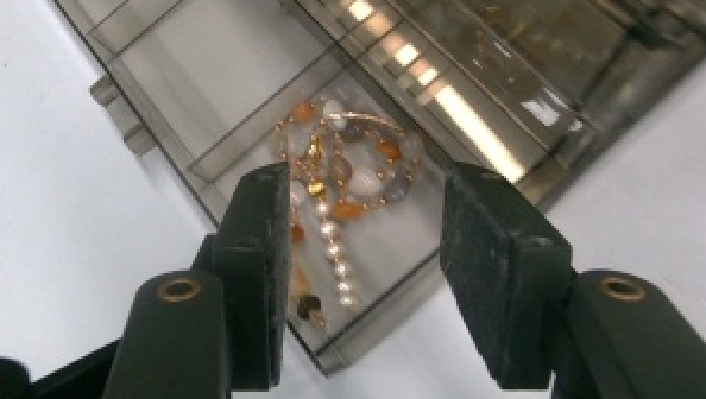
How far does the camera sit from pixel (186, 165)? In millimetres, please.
That's 182 mm.
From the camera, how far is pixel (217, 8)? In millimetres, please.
That's 197 mm.
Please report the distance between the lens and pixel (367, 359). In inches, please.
Depth: 6 in.
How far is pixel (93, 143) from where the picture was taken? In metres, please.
Somewhere near 0.19 m.
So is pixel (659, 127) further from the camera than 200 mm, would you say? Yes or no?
No.
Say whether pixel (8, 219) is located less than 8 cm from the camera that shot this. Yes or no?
No.
